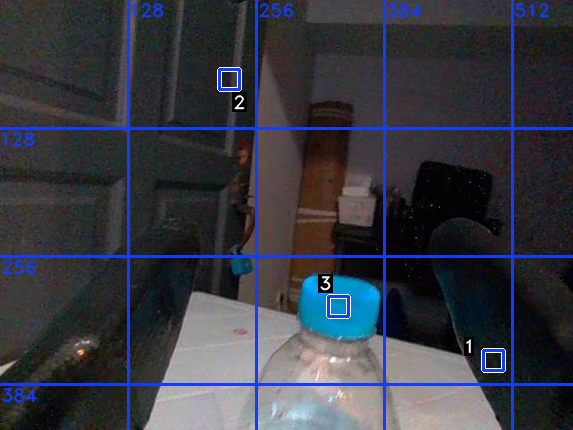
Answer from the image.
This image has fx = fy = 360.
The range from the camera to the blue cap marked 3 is 121mm.
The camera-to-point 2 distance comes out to 807mm.
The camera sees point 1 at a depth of 74mm.
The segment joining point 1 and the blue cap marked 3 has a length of 53mm.
